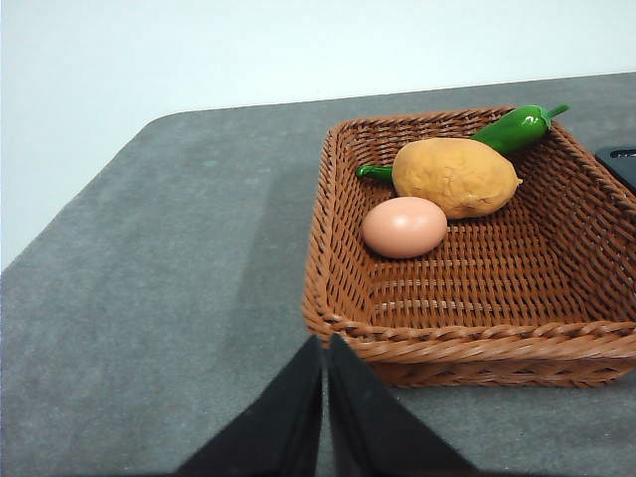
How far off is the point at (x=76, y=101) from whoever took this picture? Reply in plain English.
The point at (x=76, y=101) appears at a camera distance of 70 cm.
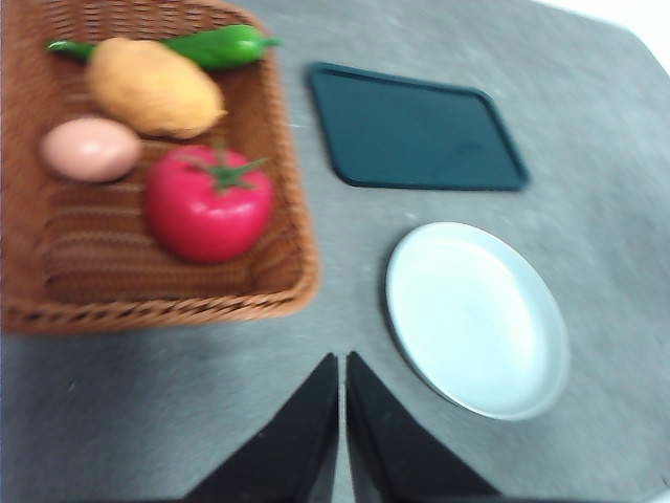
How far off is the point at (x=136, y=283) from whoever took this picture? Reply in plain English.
The point at (x=136, y=283) appears at a camera distance of 33 cm.
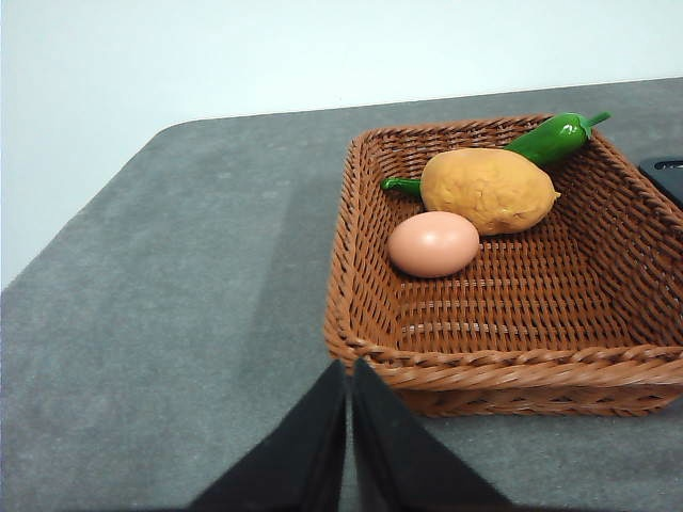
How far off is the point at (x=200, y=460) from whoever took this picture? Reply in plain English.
The point at (x=200, y=460) appears at a camera distance of 24 cm.
